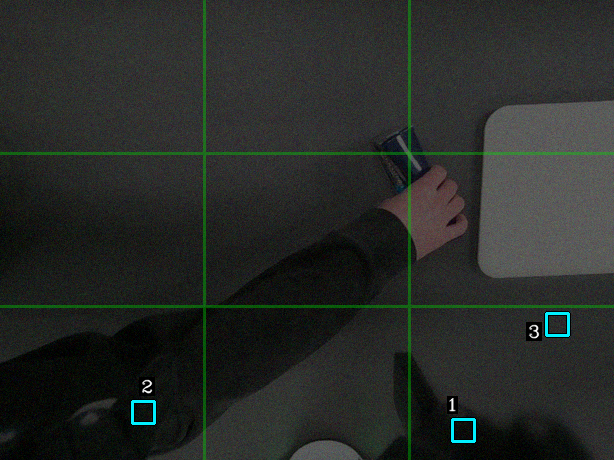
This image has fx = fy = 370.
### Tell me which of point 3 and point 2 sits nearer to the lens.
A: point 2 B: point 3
A

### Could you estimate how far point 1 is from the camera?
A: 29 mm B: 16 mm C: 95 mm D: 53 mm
C

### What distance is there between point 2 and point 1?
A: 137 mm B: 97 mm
B

